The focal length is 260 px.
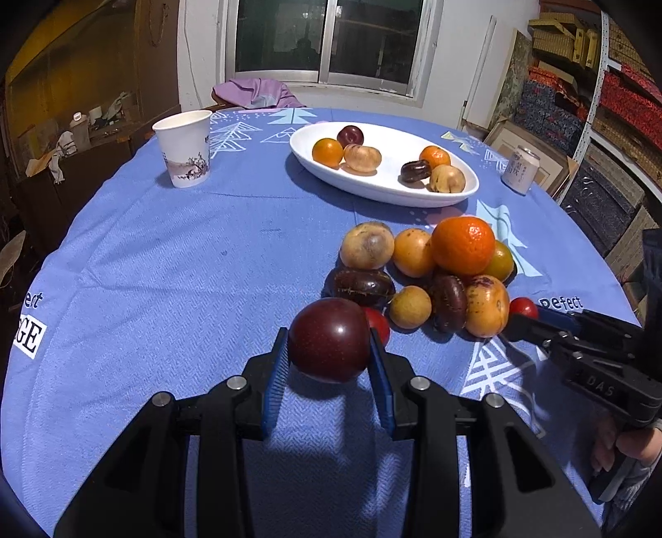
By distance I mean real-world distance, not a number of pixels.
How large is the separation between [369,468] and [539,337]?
137 mm

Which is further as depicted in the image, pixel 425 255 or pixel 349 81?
pixel 349 81

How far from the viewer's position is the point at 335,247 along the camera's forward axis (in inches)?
8.41

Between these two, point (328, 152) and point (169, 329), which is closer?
point (169, 329)

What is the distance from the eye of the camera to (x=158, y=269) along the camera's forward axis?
17.4cm

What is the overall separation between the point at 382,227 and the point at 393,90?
1537mm

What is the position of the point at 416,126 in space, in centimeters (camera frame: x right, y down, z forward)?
(22.9, -37.7, 55.0)

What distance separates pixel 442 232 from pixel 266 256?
132 mm

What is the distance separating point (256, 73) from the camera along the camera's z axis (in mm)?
1086

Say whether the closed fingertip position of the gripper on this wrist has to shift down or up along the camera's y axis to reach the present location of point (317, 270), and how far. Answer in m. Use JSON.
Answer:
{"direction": "up", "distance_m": 0.037}

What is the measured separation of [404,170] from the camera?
279 millimetres

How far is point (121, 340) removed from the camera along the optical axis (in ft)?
0.425

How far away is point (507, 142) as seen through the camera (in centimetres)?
108.6

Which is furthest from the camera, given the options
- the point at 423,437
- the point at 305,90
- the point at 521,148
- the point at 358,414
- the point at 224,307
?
the point at 305,90

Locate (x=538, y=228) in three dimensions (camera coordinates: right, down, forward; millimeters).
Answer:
(345, -73, 304)

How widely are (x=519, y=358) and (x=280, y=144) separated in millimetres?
417

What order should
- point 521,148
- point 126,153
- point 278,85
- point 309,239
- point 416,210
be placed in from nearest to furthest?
1. point 309,239
2. point 416,210
3. point 521,148
4. point 126,153
5. point 278,85

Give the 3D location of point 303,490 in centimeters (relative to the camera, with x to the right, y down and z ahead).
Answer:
(-1.2, 10.9, 9.3)

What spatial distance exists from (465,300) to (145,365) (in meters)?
0.209

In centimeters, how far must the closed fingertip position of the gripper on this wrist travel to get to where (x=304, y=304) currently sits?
4.6

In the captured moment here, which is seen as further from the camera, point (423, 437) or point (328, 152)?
point (328, 152)

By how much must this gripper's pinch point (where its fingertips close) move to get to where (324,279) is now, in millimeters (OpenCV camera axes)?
(-2, -30, 58)

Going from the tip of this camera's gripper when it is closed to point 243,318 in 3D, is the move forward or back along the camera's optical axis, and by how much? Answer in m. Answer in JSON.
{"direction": "forward", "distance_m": 0.028}

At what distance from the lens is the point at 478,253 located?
0.449 feet

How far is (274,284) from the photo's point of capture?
18.0cm

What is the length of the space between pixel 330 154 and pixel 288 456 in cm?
28.7

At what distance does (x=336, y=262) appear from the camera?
0.202 meters
